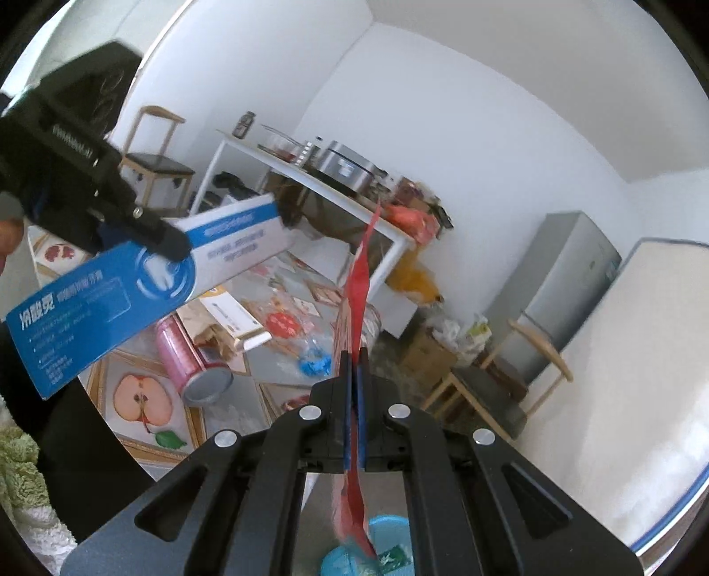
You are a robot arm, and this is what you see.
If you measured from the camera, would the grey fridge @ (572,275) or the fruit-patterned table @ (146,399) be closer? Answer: The fruit-patterned table.
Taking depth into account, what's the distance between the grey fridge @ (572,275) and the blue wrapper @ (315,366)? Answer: Around 76.0 inches.
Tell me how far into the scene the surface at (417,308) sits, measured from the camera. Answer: Around 78.5 inches.
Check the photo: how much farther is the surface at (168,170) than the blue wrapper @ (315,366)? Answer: Around 29.7 inches.
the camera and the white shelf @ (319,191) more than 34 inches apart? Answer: Yes.
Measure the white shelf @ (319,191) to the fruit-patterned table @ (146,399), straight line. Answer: Around 42.9 inches.
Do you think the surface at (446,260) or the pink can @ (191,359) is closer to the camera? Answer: The pink can @ (191,359).
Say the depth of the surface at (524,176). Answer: Around 75.3 inches.
